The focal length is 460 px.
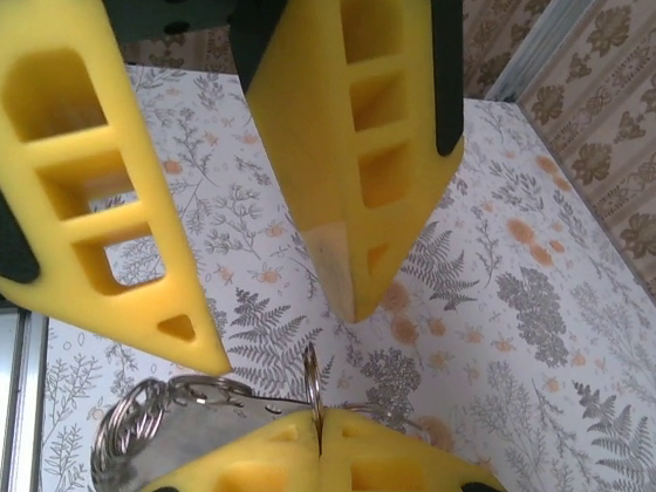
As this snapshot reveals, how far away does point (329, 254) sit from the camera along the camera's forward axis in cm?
9.1

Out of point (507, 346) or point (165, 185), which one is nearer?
point (165, 185)

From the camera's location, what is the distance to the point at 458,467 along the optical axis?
0.07m

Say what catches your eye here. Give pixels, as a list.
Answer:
- keyring [312, 382]

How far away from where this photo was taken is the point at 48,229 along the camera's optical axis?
0.06 m

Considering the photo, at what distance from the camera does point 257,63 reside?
99 millimetres

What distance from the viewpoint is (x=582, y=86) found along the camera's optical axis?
0.75 meters

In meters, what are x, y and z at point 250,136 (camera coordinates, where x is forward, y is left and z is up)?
(0.564, 0.096, 0.134)

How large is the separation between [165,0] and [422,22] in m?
0.06

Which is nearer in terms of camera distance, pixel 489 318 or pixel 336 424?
pixel 336 424

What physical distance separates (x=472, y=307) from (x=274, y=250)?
0.23 m

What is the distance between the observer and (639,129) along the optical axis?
0.67 meters

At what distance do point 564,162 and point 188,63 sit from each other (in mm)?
626

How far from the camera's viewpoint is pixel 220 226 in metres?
0.47

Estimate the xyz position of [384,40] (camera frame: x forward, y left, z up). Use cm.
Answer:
(7.6, -0.9, 3.4)

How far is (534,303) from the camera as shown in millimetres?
543

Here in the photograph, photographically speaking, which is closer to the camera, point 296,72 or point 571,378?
point 296,72
